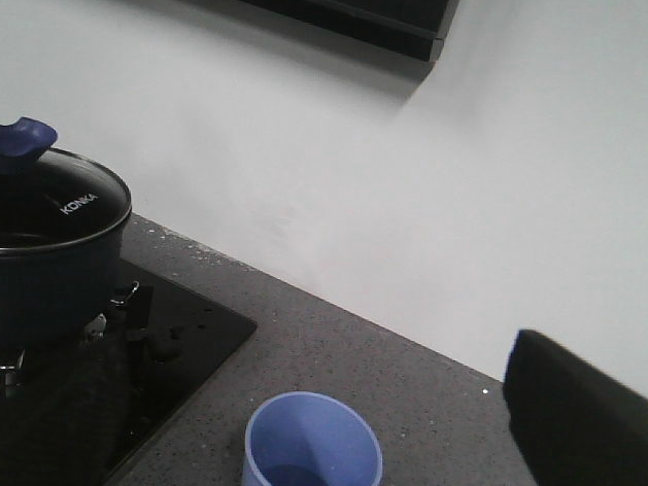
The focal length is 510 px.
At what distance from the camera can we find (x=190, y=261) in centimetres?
62.5

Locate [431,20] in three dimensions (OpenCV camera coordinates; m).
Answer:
(0.086, -0.179, 0.406)

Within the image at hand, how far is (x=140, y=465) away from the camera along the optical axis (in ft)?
1.245

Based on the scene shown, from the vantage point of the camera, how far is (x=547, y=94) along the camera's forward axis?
0.455 metres

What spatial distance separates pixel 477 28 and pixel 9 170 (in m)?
0.396

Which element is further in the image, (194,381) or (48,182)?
(194,381)

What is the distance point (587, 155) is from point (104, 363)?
47.6cm

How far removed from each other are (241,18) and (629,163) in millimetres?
403

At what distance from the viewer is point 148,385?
0.438 m

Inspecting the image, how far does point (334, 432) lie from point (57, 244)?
0.719 feet

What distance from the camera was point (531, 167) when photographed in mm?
483

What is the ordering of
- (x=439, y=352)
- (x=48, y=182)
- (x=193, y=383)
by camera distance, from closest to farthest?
(x=48, y=182)
(x=193, y=383)
(x=439, y=352)

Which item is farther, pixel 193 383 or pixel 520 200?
pixel 520 200

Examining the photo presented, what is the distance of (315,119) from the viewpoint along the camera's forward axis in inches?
21.46

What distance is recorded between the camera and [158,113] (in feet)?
2.034

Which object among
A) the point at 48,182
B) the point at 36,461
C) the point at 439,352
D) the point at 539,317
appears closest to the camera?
the point at 36,461

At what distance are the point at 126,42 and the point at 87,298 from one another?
1.200ft

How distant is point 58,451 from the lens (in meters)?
0.077

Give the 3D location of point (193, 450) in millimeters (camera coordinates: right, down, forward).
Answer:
(-102, 162, 403)

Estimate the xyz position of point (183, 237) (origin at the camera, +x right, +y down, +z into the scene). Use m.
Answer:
(-0.185, -0.008, 0.668)

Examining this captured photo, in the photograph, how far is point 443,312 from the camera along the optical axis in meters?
0.575

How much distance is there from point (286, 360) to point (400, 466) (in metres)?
0.146

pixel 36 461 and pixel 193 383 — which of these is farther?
pixel 193 383
